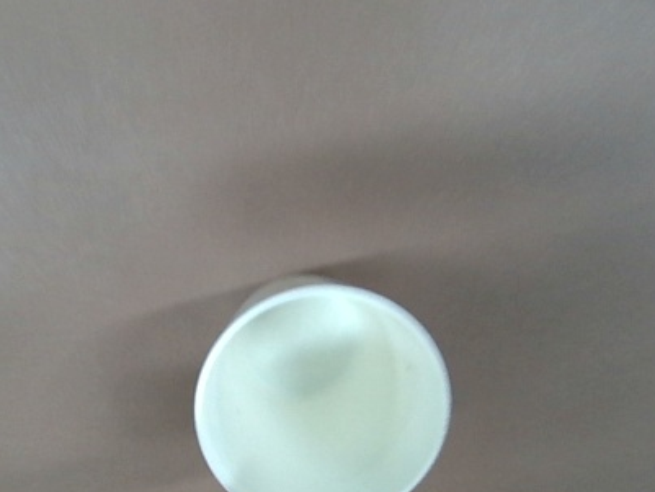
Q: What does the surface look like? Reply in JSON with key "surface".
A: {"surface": "smooth, greyish-brown"}
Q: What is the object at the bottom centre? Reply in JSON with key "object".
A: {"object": "cup"}
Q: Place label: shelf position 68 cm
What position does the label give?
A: The label gives a shelf position of 68 cm.
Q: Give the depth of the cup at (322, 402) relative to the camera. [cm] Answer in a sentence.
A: The depth is 26.8 centimeters.
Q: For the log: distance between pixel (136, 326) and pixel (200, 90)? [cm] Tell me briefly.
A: Close to 10.0 centimeters.
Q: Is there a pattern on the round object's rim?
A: No, it's plain
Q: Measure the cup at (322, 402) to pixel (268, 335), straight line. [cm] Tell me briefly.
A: 3.7 centimeters
